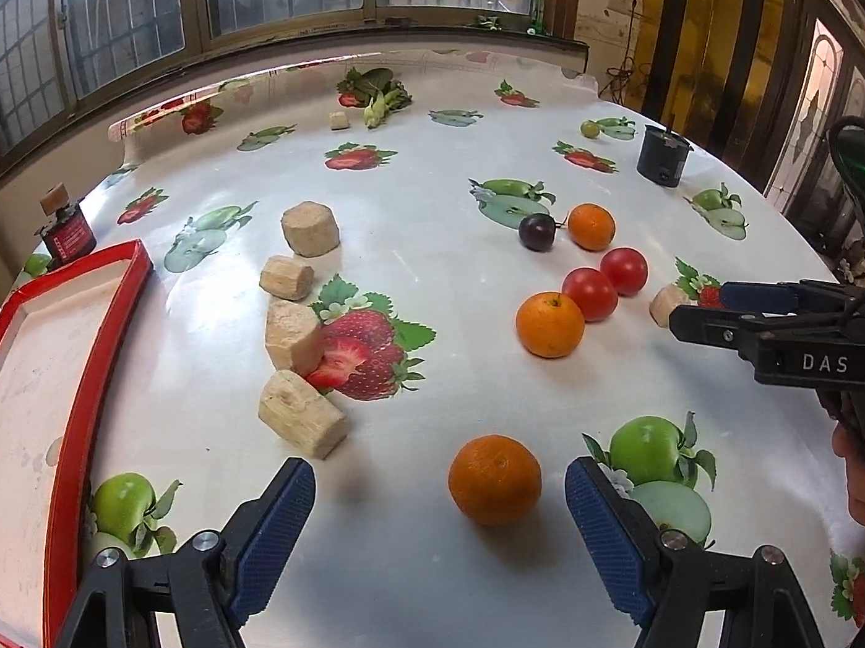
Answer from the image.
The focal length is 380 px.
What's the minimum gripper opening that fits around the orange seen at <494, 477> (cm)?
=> 3.3
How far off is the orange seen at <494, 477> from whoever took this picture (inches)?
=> 5.0
